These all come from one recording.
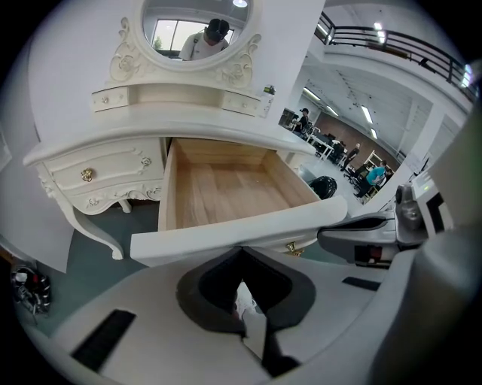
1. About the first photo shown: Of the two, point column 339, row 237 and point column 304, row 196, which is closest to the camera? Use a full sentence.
Point column 339, row 237 and point column 304, row 196 differ in depth, and the closer of them is point column 339, row 237.
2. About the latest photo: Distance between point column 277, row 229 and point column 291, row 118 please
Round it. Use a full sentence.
Point column 277, row 229 and point column 291, row 118 are 457 centimetres apart.
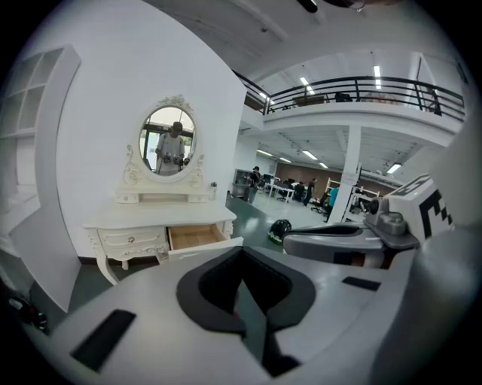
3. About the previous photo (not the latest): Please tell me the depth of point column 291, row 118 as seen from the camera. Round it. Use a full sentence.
The photo places point column 291, row 118 at a depth of 341 centimetres.
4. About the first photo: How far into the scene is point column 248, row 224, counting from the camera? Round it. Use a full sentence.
From the lens, point column 248, row 224 is about 12 centimetres away.
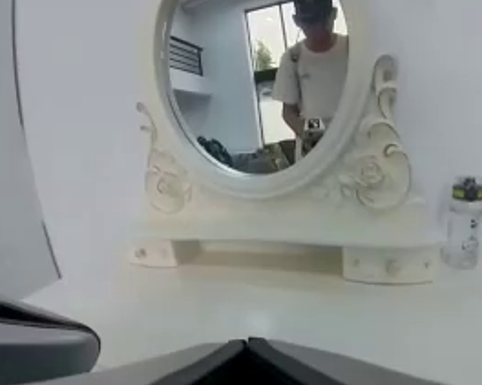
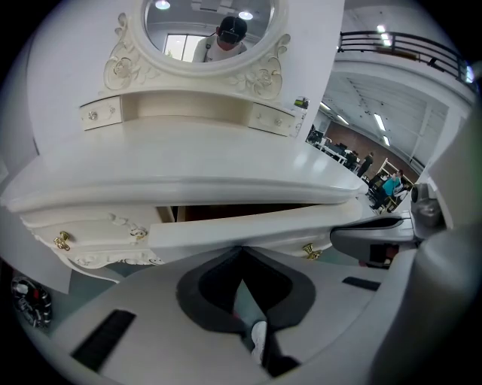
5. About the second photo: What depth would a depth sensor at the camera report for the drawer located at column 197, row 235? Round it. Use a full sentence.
The drawer located at column 197, row 235 sits 71 centimetres from the camera.
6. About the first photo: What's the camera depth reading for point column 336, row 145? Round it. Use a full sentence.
The distance from the camera to point column 336, row 145 is 428 centimetres.
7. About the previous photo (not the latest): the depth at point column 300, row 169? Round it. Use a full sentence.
Point column 300, row 169 is at a depth of 57 centimetres.
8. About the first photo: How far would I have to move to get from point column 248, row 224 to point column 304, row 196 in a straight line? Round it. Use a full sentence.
The distance of point column 248, row 224 from point column 304, row 196 is about 21 centimetres.
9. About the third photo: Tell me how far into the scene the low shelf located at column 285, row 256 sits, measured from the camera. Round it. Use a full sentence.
By my estimate, the low shelf located at column 285, row 256 is 61 centimetres from the camera.
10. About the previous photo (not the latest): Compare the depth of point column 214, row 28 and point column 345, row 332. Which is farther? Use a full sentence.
Of the two, point column 214, row 28 and point column 345, row 332, the farther is point column 214, row 28.
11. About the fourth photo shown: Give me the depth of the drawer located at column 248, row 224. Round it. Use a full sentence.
The camera is separated from the drawer located at column 248, row 224 by 11 centimetres.
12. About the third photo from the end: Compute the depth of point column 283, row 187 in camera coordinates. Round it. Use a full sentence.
Seen from the camera, point column 283, row 187 lies at a depth of 582 centimetres.
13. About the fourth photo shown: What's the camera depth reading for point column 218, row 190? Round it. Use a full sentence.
The distance between the lens and point column 218, row 190 is 9 centimetres.
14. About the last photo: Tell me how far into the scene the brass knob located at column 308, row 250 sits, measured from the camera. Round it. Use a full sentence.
By my estimate, the brass knob located at column 308, row 250 is 14 centimetres from the camera.
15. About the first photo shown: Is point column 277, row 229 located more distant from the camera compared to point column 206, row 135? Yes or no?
No.
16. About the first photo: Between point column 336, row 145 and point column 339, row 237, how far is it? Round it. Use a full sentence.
The straight-line distance between point column 339, row 237 and point column 336, row 145 is 649 centimetres.
